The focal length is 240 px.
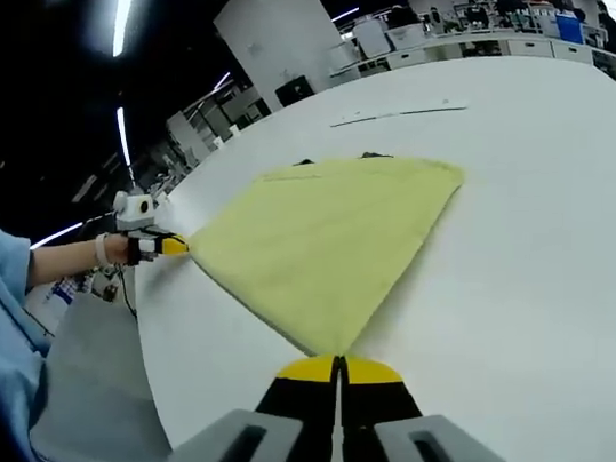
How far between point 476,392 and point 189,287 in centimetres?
34.0

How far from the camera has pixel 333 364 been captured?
9.3 centimetres

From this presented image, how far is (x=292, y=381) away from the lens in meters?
0.079

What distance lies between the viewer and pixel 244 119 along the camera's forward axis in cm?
483.3

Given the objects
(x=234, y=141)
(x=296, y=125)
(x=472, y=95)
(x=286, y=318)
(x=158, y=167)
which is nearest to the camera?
(x=286, y=318)

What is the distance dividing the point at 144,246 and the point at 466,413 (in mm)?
469

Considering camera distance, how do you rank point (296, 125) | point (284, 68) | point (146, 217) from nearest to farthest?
point (146, 217) → point (296, 125) → point (284, 68)

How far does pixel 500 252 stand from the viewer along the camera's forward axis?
0.119 metres

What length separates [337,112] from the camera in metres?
0.572

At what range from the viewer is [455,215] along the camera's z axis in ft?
0.525

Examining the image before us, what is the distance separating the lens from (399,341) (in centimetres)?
12.0

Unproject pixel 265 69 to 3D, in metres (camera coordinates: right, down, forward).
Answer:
(-0.602, -2.082, 2.574)

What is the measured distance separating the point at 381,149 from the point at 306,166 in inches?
4.51

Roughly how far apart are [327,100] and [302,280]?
849mm

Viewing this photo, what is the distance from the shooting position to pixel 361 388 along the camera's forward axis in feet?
0.239

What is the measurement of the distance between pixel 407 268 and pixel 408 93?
479 mm

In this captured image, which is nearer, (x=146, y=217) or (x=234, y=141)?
(x=146, y=217)

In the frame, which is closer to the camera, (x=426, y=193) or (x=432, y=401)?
(x=432, y=401)

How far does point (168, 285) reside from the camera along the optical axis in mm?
359

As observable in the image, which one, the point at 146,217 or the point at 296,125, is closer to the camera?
the point at 146,217

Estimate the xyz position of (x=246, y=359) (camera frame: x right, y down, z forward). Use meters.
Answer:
(-0.051, 0.100, 0.167)

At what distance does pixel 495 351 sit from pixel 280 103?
3348 millimetres

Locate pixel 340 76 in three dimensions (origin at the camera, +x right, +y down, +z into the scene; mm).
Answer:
(327, -1853, 2429)
